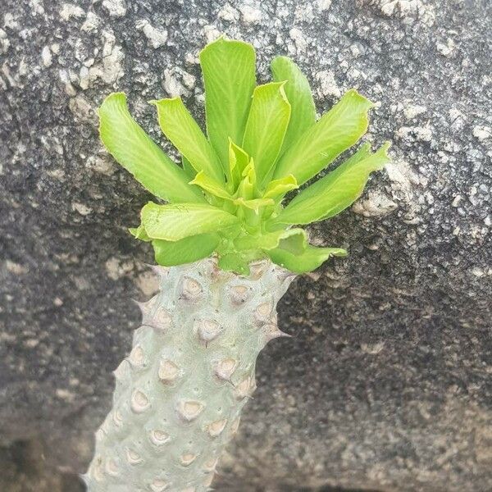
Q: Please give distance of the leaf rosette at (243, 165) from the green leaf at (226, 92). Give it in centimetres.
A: 2.8 cm
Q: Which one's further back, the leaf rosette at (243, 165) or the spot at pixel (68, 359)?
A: the spot at pixel (68, 359)
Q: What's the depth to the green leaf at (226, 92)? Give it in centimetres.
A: 36.2 cm
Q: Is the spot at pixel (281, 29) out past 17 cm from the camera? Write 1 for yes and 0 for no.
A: 1
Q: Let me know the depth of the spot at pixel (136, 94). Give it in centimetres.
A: 41.1 cm
